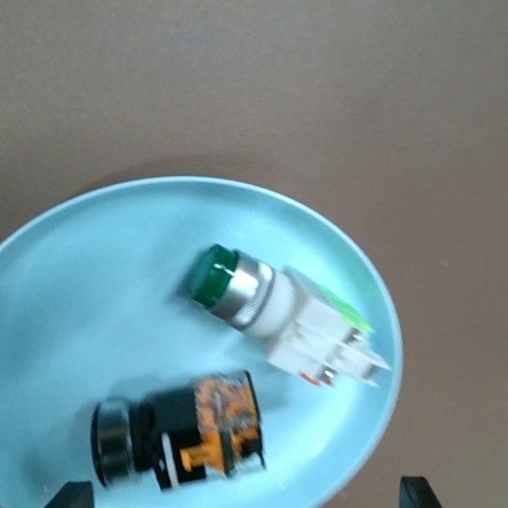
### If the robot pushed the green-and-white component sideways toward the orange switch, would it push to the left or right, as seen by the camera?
left

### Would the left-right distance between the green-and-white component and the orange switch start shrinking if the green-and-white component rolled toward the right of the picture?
no

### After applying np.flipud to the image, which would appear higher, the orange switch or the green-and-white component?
the orange switch

